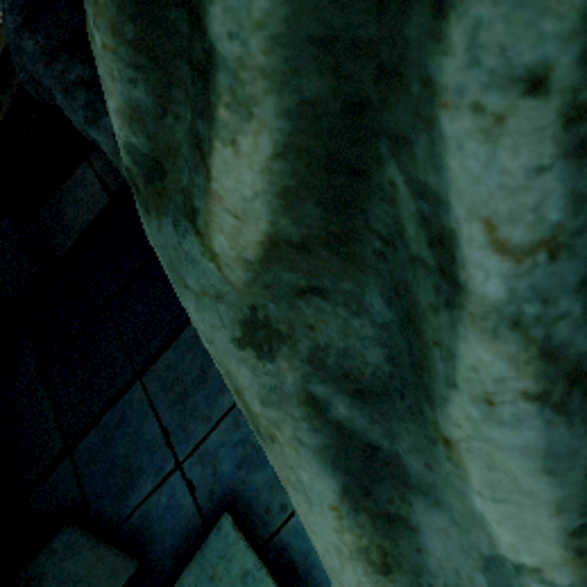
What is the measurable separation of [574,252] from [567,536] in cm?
32

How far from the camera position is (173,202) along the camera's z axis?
3.06ft

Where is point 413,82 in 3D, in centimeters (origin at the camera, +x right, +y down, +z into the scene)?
(10, -17, 57)

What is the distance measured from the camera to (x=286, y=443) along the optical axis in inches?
39.6

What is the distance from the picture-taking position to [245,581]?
4.47 metres

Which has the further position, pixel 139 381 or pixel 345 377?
pixel 139 381

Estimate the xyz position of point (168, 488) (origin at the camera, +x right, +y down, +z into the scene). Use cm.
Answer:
(-85, 124, 519)

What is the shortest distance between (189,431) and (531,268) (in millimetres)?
4817

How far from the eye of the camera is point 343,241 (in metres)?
0.80

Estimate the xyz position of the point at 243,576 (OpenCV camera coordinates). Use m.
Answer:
(-0.30, 1.52, 4.49)

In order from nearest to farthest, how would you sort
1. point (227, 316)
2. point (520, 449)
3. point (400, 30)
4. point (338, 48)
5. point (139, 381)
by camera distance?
1. point (400, 30)
2. point (338, 48)
3. point (520, 449)
4. point (227, 316)
5. point (139, 381)

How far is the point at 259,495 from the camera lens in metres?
4.76

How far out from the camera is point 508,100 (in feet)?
1.73

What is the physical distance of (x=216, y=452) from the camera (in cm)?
505

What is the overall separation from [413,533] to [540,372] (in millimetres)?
369

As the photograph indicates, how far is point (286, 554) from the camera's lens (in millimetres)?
4542

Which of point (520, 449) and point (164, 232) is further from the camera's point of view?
point (164, 232)

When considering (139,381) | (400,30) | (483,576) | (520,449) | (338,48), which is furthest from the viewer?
(139,381)

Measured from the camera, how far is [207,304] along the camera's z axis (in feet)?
3.28

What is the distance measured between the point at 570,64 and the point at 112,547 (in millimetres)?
5123

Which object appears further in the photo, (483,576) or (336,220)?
(483,576)

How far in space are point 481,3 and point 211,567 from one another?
4526 mm

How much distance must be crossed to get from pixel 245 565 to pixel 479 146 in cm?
427
